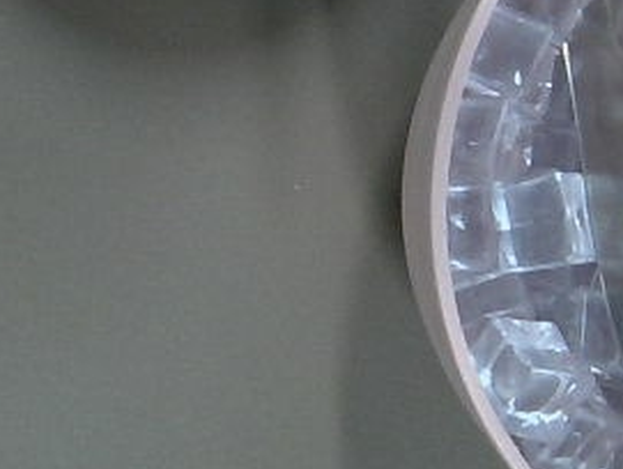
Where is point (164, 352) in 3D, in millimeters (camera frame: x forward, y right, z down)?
(321, -45, 36)

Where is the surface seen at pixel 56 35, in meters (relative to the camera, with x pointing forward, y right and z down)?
(0.307, -0.075, -0.059)

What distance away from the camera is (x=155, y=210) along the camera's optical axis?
1.043ft

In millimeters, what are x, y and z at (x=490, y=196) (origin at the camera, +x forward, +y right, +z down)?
(289, 46, -10)

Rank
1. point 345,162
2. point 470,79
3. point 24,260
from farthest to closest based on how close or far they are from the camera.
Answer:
point 345,162 → point 24,260 → point 470,79

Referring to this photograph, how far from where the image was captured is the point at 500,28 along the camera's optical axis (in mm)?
275

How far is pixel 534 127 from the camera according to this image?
0.969ft

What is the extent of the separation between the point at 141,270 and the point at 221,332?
0.103 ft

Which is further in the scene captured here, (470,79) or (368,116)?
(368,116)

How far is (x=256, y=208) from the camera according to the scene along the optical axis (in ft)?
1.071

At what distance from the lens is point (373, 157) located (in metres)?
0.335

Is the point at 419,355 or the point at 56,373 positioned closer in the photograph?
the point at 56,373

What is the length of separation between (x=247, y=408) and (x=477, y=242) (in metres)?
0.091

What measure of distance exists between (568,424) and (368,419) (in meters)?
0.074

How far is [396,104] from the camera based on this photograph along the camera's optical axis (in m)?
0.336

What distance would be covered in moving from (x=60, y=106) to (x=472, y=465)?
0.565ft

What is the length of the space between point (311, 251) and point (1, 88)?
0.107 m

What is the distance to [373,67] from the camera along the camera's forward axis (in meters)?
0.333

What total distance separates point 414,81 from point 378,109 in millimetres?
15

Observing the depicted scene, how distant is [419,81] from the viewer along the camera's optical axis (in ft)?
1.108

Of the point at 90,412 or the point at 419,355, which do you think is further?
the point at 419,355

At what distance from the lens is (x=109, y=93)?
12.29 inches

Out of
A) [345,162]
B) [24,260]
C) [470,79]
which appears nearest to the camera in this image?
[470,79]
